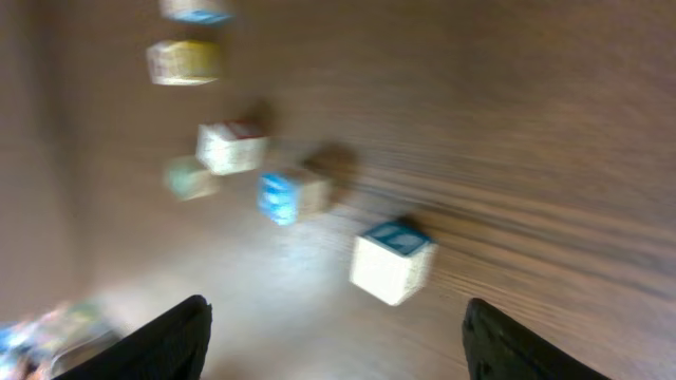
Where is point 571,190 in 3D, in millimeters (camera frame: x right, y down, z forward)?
(99, 1, 142)

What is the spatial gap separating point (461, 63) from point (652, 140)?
7.9 cm

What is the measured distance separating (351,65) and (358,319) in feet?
0.55

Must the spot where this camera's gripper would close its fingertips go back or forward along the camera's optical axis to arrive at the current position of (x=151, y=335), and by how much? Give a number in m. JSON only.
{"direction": "back", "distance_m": 0.026}

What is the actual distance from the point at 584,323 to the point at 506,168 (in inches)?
2.98

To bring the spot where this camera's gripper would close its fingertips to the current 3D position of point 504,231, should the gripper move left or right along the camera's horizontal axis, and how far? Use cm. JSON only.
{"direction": "right", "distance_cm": 8.1}

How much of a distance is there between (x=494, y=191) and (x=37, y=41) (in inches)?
32.66

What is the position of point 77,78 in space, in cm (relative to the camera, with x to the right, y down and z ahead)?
(-40.2, -17.2, 53.0)

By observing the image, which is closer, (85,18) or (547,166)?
(547,166)

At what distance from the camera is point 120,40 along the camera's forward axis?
398 millimetres

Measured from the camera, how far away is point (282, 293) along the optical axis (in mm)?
291

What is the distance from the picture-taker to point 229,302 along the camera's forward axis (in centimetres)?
35.7

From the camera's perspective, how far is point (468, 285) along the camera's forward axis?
7.11 inches

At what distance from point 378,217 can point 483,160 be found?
71 mm

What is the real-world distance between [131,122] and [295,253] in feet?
1.00

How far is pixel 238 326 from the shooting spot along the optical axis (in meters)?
0.36

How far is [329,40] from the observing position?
0.674 ft

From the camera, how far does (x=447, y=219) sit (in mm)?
181

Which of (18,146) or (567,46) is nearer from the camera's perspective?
(567,46)

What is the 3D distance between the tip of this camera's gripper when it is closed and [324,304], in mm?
172

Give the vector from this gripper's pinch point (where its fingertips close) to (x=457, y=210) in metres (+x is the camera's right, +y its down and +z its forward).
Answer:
(0.063, -0.024, 0.081)

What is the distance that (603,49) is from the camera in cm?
12.6

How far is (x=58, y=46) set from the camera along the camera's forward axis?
55.7 cm

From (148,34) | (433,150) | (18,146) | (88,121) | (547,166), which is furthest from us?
(18,146)

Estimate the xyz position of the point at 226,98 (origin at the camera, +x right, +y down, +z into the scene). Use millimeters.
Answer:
(-90, -75, 285)

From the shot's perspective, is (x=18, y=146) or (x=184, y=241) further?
(x=18, y=146)

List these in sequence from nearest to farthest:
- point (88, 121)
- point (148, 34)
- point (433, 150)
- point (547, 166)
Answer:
point (547, 166), point (433, 150), point (148, 34), point (88, 121)
